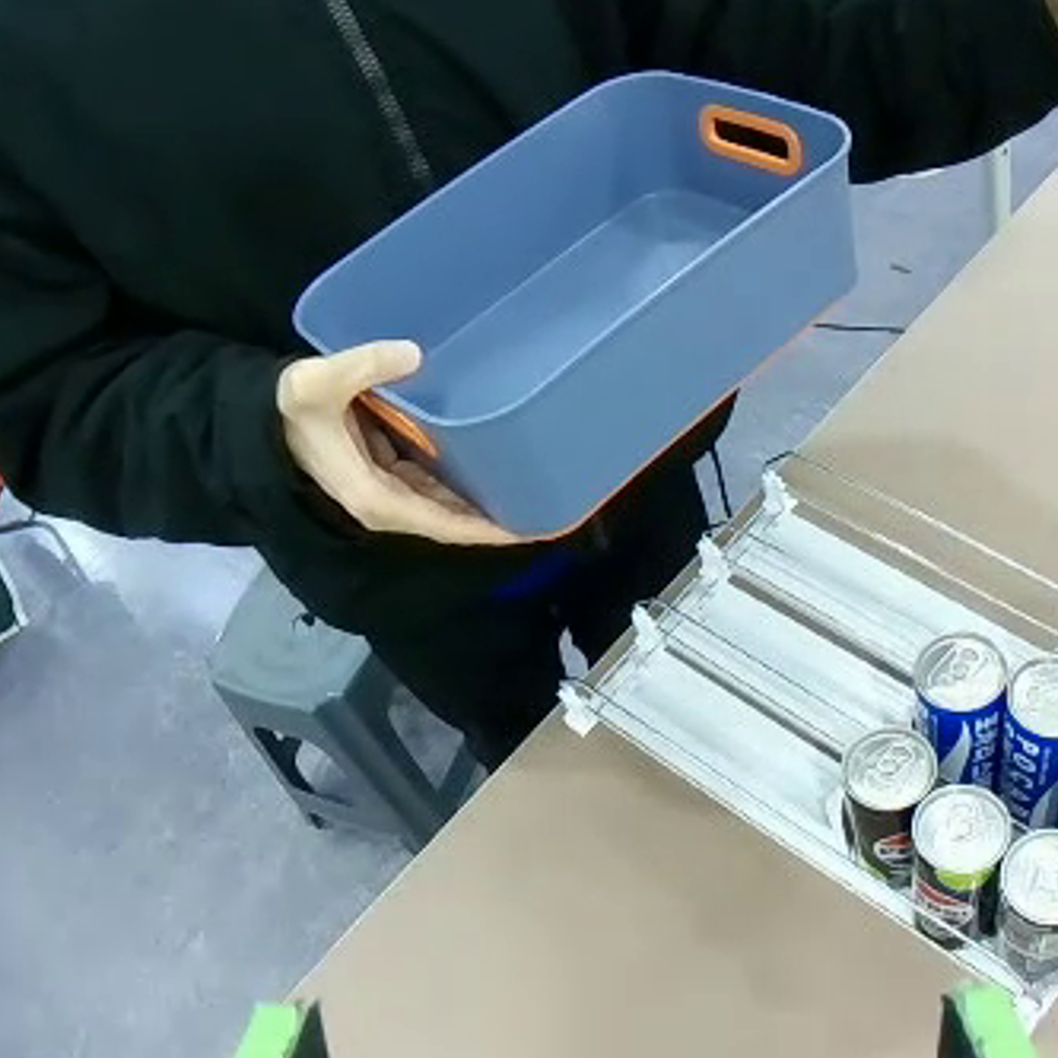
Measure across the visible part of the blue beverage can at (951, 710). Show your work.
Real size ≈ 4.3 cm
Endpoints: (922, 710), (1002, 710)
Apparent size = 1002 - 922 = 80 px
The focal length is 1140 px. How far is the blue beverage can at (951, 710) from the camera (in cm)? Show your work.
Depth = focal length * real size / apparent size = 1140 * 4.3 / 80 = 61.3 cm
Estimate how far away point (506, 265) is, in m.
0.670
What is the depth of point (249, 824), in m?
1.880
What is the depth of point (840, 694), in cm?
76.2
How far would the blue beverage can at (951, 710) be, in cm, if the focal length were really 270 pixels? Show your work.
Depth = focal length * real size / apparent size = 270 * 4.3 / 80 = 14.5 cm
